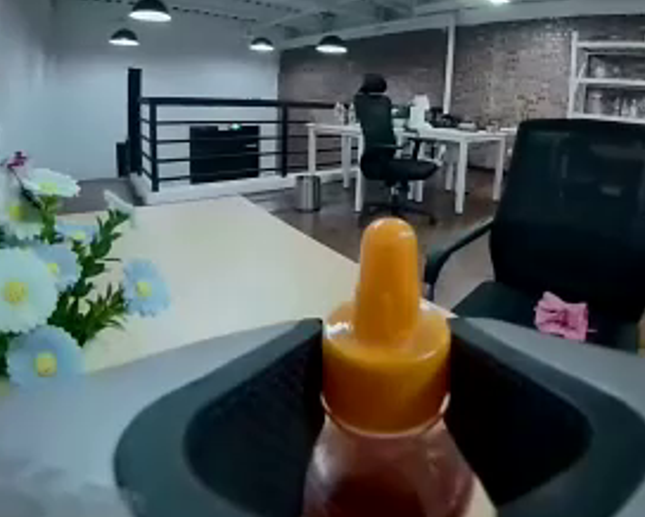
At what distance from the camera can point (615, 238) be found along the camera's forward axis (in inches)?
31.08

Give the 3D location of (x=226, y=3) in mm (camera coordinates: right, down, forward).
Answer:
(-1738, -4046, 4830)

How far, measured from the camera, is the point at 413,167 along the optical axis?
262.4 centimetres

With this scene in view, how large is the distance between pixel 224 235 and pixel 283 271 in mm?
162

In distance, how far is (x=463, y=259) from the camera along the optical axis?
238.9cm

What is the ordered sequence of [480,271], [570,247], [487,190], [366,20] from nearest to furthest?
[570,247]
[480,271]
[487,190]
[366,20]

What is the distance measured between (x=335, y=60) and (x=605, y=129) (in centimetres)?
558.1

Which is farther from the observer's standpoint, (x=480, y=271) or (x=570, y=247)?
(x=480, y=271)

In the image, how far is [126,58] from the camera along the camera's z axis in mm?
4774

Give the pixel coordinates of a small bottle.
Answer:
[378,492]

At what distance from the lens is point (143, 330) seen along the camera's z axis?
1.206ft

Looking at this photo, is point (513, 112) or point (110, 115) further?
point (110, 115)

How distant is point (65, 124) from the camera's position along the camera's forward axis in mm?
4737

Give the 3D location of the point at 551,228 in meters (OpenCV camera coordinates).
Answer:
(0.659, -0.052, 0.932)

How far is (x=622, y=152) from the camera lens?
753mm

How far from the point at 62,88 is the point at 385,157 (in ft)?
16.79

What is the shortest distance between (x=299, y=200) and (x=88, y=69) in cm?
434.0

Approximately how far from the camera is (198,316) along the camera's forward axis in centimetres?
40.1
